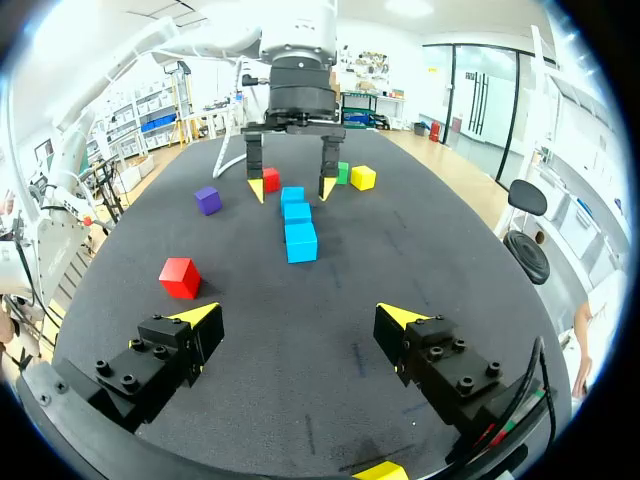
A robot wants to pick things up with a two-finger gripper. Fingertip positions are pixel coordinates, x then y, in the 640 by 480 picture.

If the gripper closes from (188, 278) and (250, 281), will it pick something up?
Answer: No

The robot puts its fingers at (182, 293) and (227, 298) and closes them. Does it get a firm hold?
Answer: No

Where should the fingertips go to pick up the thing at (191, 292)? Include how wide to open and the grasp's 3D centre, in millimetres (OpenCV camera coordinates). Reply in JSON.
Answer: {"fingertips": [[159, 285], [206, 293]], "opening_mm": 62, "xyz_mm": [-127, 58, 184]}

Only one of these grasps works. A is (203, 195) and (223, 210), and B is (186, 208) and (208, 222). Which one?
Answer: A

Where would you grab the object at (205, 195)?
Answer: [[189, 207], [230, 204]]

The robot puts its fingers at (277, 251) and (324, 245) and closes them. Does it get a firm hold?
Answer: Yes

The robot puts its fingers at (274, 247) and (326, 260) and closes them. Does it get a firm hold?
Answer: Yes

